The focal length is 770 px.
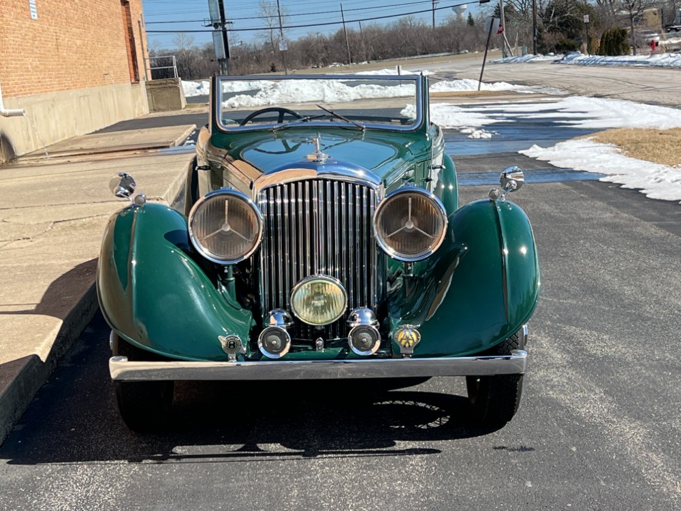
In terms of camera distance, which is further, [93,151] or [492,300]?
[93,151]

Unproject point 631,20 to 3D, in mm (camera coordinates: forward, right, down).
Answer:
(54969, 20816, -16823)

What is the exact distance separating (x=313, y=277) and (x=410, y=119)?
1.91 m

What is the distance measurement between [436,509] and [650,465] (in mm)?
973

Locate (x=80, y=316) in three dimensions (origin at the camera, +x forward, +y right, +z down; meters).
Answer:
(5.29, -1.79, 0.42)

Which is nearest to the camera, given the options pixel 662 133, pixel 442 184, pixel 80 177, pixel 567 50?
pixel 442 184

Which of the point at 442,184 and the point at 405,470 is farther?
the point at 442,184

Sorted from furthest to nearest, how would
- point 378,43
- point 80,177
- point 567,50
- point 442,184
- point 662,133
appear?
point 378,43, point 567,50, point 662,133, point 80,177, point 442,184

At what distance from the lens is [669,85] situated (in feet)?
83.0

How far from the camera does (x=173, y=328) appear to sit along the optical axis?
3.36 m

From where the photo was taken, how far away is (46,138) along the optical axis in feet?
53.8

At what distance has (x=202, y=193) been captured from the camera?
16.8 feet

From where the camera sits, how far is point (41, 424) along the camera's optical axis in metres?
3.84

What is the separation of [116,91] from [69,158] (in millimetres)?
10953

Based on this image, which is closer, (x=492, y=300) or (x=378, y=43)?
(x=492, y=300)

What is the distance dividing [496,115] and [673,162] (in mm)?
10014

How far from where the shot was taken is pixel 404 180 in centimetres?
425

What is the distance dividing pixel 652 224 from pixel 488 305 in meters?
4.81

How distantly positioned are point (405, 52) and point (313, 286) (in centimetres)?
7794

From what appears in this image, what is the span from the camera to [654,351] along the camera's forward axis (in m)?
4.44

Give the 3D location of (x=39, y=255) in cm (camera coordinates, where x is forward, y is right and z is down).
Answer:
(679, -266, 0)

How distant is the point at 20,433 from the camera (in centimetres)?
375

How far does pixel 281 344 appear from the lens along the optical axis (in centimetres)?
336
